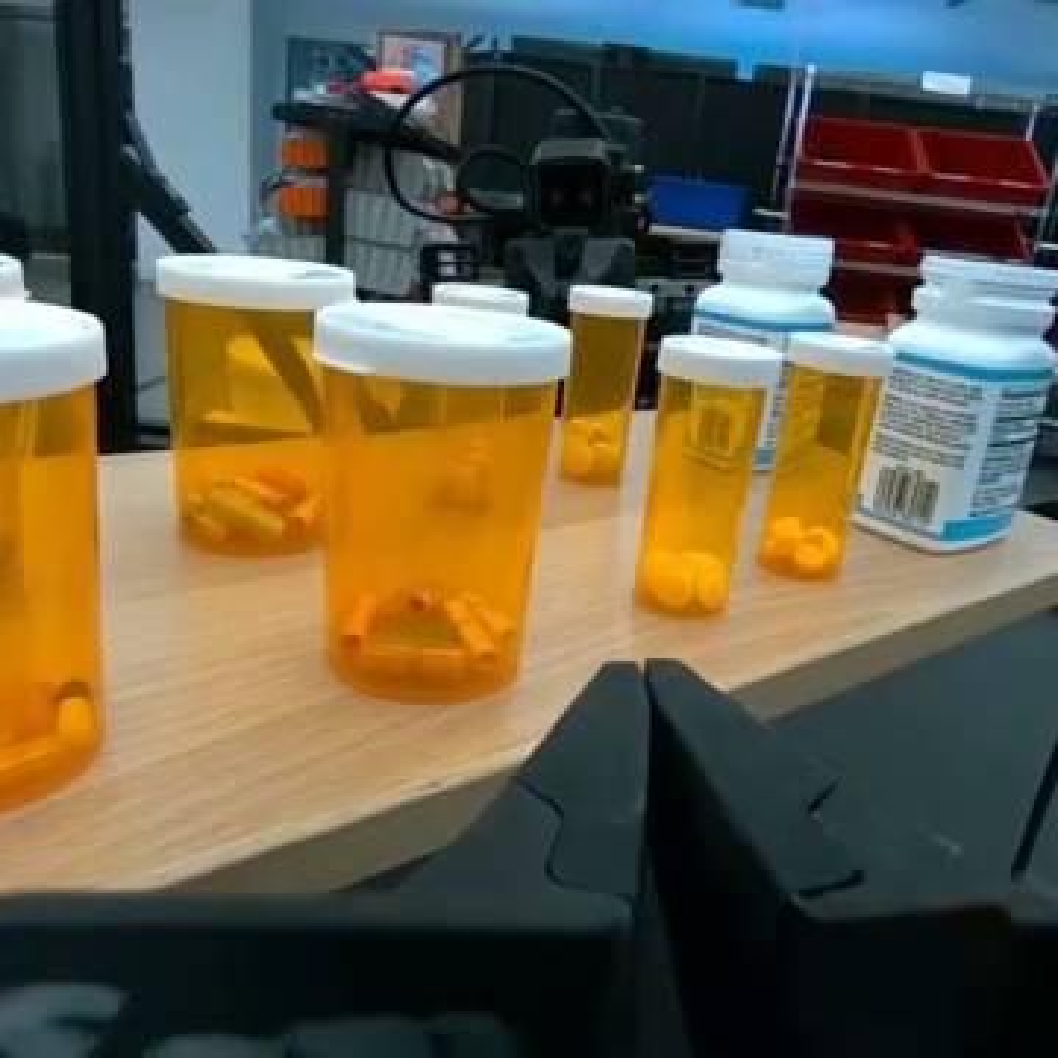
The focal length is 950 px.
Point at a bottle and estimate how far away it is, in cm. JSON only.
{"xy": [974, 357], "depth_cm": 26.4}
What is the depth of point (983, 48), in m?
4.393
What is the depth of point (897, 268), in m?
4.160
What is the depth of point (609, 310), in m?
0.293
